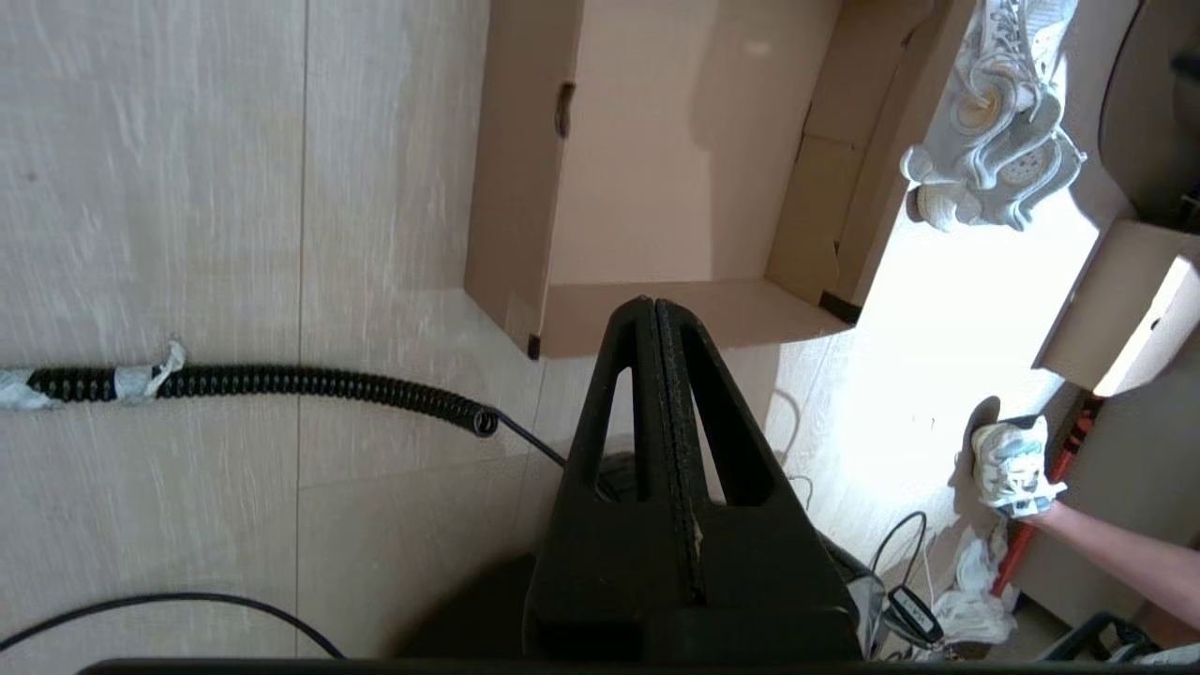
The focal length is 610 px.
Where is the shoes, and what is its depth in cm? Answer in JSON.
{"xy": [994, 140], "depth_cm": 57.4}
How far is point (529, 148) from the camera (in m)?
0.370
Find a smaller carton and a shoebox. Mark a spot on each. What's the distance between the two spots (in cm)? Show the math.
Smaller carton: at (1115, 309), depth ≈ 105.4 cm
Shoebox: at (656, 140), depth ≈ 50.8 cm
Difference in the image plane ≈ 86.5 cm
Depth difference = 105.4 − 50.8 = 54.6 cm
Total distance = √(difference in the image plane² + depth difference²) = √(86.5² + 54.6²) = 102.3 cm
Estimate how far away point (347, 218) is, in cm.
41.9
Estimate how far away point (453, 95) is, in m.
0.417
